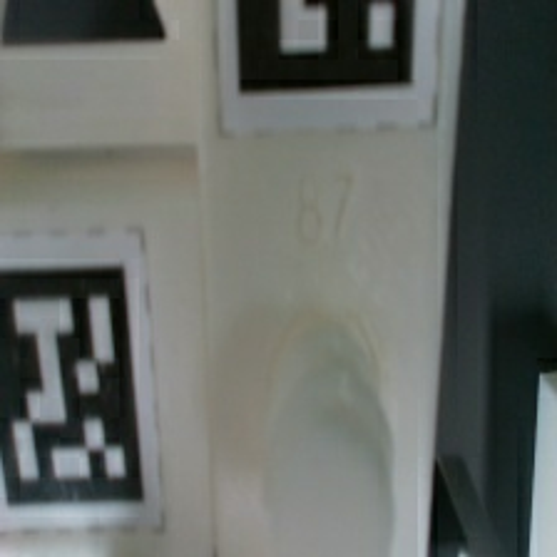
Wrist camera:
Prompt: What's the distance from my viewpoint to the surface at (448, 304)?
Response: approximately 15.6 cm

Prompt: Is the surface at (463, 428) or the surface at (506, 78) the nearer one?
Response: the surface at (506, 78)

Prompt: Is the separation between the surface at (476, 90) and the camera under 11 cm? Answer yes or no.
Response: no

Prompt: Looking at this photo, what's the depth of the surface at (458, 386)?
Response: approximately 16.3 cm

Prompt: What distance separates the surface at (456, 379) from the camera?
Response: approximately 16.2 cm

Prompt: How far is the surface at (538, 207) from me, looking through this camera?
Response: approximately 14.9 cm

